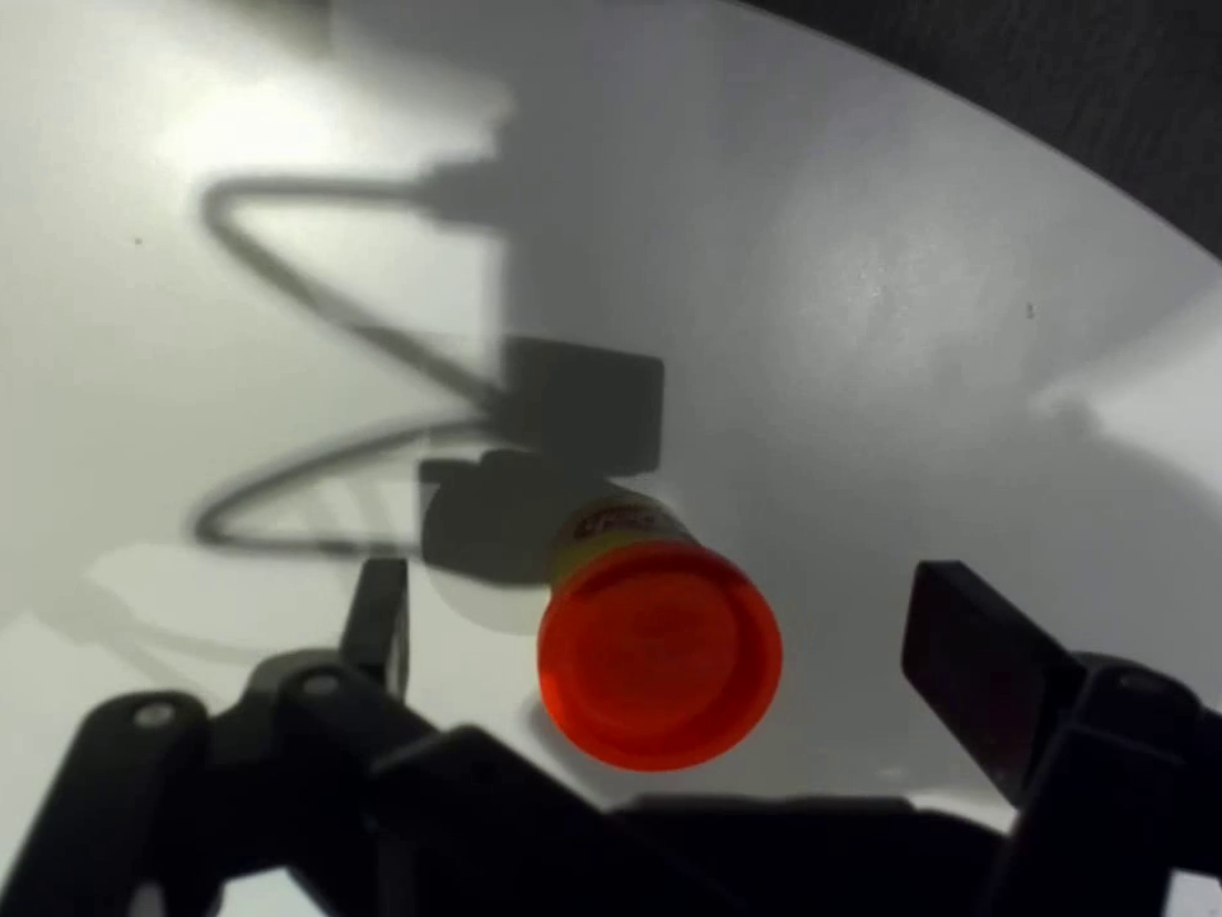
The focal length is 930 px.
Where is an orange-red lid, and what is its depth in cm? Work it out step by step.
Location: (660, 652)
Edge pixels: (537, 655), (780, 655)
Size in the image = 780 - 537 = 243 px
Real size ≈ 5.3 cm
Distance = focal length * real size / size in the image = 930 * 5.3 / 243 = 20.3 cm
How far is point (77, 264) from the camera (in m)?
0.222
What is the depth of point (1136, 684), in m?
0.115
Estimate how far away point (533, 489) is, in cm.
24.2
